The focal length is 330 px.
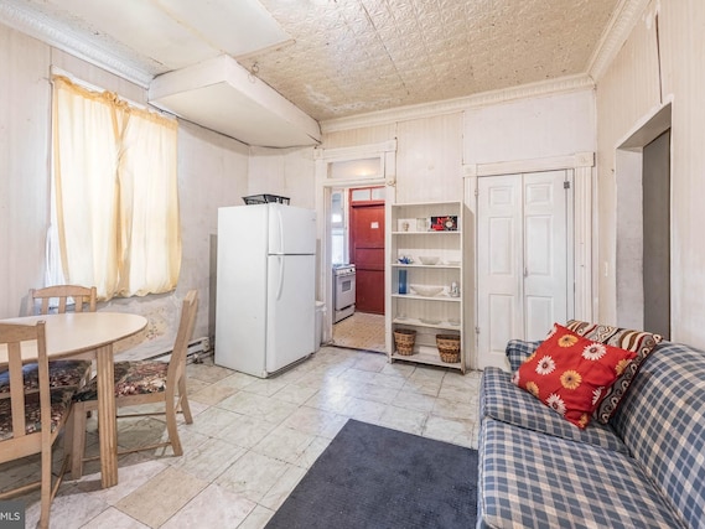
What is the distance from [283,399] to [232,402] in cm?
41

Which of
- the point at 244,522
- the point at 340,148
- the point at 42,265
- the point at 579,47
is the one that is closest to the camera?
the point at 244,522

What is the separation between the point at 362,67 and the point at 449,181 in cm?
146

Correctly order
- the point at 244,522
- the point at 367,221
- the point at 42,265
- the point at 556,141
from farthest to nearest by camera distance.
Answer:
the point at 367,221 > the point at 556,141 > the point at 42,265 > the point at 244,522

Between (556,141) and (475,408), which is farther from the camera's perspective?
(556,141)

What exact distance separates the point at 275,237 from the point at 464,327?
2132 millimetres

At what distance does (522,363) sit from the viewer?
2057 millimetres

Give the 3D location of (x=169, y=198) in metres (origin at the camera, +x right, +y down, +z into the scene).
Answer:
(-1.79, -0.64, 3.12)

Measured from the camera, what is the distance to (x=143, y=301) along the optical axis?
297 centimetres

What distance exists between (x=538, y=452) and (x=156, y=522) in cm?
168

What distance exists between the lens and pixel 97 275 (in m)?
2.55

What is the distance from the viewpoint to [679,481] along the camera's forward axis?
1101mm

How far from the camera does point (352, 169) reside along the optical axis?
13.6 ft

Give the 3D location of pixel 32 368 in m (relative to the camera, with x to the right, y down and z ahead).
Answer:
(-1.88, 0.61, 1.84)

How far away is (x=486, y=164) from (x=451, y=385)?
88.5 inches

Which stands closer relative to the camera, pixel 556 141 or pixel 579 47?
pixel 579 47

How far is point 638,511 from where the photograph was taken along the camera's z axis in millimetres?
1079

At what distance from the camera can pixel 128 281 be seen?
280cm

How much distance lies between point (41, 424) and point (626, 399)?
8.56 feet

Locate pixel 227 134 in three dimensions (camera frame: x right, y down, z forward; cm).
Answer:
(-150, -155, 386)

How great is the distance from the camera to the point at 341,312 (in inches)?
234

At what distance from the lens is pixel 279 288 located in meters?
3.21

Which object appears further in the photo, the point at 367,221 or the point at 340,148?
the point at 367,221
